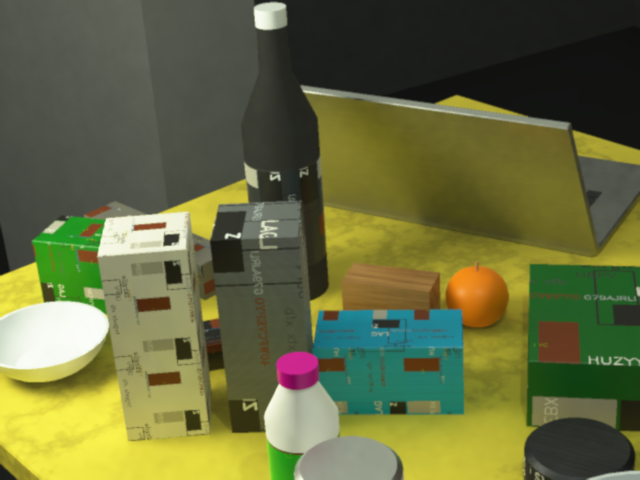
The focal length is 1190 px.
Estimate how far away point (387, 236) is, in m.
1.35
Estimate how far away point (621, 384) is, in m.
0.98
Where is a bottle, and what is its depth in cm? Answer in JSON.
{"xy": [297, 414], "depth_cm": 85.2}
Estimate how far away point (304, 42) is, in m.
3.93
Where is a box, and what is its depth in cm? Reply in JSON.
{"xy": [156, 325], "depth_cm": 98.0}
